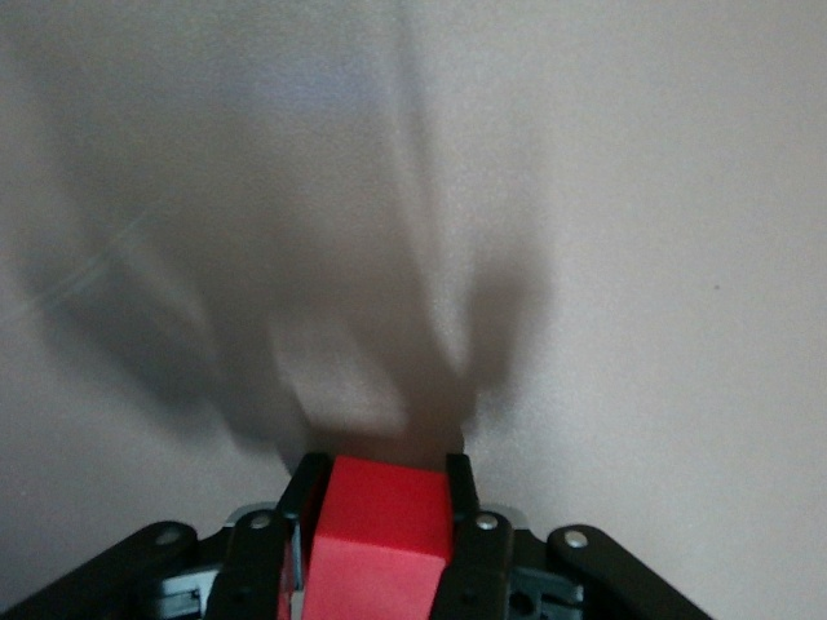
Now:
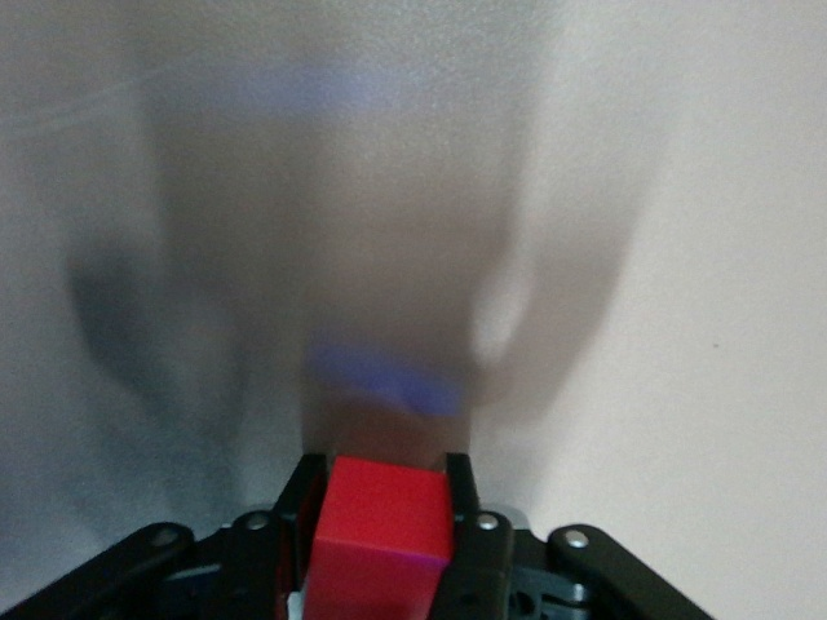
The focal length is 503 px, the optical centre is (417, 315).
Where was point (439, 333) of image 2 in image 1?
[438, 357]
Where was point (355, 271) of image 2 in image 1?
[349, 325]
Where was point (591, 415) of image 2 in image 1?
[603, 393]
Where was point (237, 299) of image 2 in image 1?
[259, 375]
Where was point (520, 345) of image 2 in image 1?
[513, 348]
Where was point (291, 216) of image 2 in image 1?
[282, 294]
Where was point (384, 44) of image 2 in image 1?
[313, 138]
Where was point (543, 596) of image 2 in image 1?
on the gripper
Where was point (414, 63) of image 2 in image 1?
[342, 144]
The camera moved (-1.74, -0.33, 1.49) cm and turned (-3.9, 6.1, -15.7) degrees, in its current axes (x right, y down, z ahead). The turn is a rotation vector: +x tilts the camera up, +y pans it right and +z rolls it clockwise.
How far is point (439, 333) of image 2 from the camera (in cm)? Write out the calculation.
In image 1: (438, 357)
Lens distortion: small
With the camera's turn undone = (438, 357) rotated by (3.9, -6.1, 15.7) degrees = (378, 320)
Shift in x = 378 - 439 = -61 px
Pixels from centre = 378 - 417 = -39 px
Depth = (focal length * move right - pixels from centre * move ahead) / shift = (503 * (-1.74) - (-39) * 1.49) / (-61) = (-875.22 - (-58.11)) / (-61) = -817.11 / (-61) = 13.4 cm
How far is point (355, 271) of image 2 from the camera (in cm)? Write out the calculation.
In image 1: (349, 325)
Lens distortion: small
With the camera's turn undone = (349, 325) rotated by (3.9, -6.1, 15.7) degrees = (298, 264)
Shift in x = 298 - 355 = -57 px
Pixels from centre = 298 - 417 = -119 px
Depth = (focal length * move right - pixels from centre * move ahead) / shift = (503 * (-1.74) - (-119) * 1.49) / (-57) = (-875.22 - (-177.31)) / (-57) = -697.91 / (-57) = 12.2 cm
